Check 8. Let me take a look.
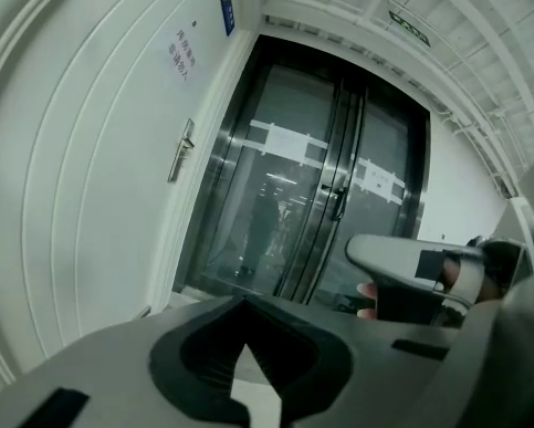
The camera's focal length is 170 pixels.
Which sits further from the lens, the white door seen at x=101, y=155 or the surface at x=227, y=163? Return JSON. {"answer": "surface at x=227, y=163"}
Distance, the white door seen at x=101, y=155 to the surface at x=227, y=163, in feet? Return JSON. {"answer_ft": 3.2}
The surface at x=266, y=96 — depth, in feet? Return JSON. {"answer_ft": 4.1}
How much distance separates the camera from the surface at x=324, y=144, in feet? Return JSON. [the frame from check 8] {"answer_ft": 4.2}
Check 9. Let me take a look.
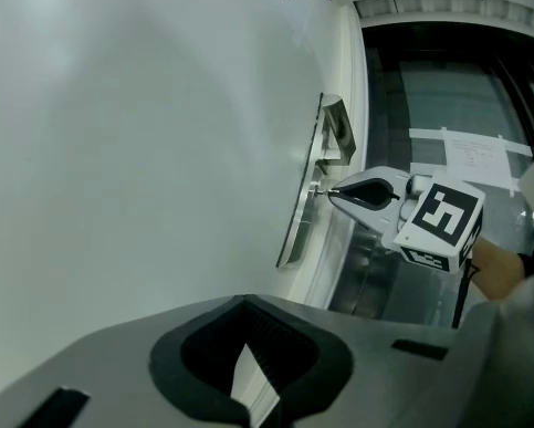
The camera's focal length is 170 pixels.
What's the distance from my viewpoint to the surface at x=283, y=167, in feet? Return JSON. {"answer_ft": 0.7}
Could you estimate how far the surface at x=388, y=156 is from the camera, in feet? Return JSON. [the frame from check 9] {"answer_ft": 2.0}
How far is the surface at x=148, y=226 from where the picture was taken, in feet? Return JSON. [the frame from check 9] {"answer_ft": 0.3}
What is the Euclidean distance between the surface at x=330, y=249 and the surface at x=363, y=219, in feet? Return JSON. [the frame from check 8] {"answer_ft": 1.3}
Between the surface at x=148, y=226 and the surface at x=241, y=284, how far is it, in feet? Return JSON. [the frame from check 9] {"answer_ft": 0.4}
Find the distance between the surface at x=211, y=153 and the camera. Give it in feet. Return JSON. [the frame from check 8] {"answer_ft": 3.6}
